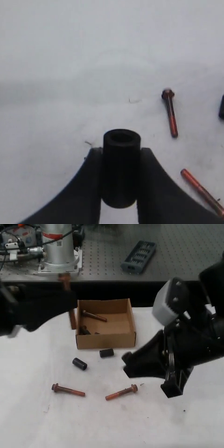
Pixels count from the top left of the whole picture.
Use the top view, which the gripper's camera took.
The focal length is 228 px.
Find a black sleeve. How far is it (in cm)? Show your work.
Position in the image: (121, 168)
Opposite edges: (118, 208), (123, 128)
Apparent span = √((123 - 118)² + (208 - 128)²) = 80 px
Real span ≈ 3.8 cm
Distance = focal length × real span / apparent span = 228 × 3.8 / 80 = 10.8 cm
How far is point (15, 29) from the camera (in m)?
0.474
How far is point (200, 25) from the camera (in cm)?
41.4
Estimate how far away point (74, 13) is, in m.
0.475
